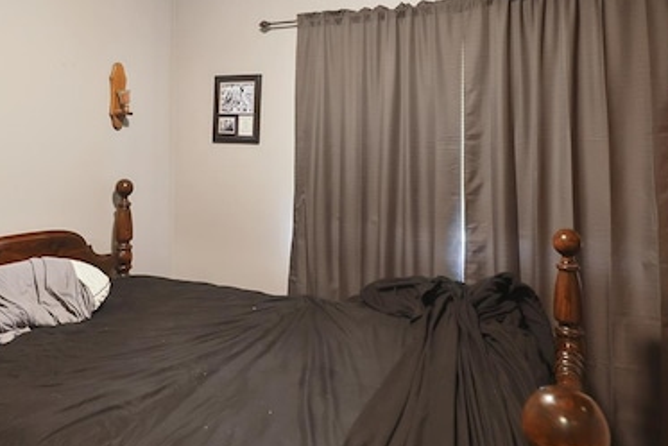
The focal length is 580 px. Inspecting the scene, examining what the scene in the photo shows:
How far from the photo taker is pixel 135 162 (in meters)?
3.42

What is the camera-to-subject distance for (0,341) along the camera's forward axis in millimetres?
2021

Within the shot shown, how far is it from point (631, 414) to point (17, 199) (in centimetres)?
300

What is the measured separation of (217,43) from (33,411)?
8.67 feet

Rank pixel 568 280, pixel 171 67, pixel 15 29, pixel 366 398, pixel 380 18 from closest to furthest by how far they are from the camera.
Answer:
1. pixel 366 398
2. pixel 568 280
3. pixel 15 29
4. pixel 380 18
5. pixel 171 67

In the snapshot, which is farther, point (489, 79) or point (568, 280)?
point (489, 79)

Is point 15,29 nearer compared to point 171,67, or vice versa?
point 15,29

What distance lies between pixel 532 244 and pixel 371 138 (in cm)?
95

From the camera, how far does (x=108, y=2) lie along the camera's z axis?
3168mm

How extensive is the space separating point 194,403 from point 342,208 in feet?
5.78

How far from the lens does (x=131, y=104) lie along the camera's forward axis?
338cm

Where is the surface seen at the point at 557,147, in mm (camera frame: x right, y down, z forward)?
(993, -336, 2762)

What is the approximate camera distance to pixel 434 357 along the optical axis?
5.96 ft

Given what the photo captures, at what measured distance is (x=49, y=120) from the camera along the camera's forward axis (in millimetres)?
2821

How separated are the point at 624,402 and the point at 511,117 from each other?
1.37 meters

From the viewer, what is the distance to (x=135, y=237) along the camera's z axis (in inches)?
137

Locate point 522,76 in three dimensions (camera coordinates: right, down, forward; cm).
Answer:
(86, -68, 283)

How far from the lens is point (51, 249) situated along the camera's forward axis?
276 cm

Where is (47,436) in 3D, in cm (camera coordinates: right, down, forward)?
(-70, 52, 134)

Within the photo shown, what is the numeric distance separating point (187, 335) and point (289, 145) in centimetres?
151

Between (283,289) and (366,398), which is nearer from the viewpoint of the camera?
(366,398)

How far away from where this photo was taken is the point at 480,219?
2902mm

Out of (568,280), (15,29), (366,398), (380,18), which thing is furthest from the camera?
(380,18)
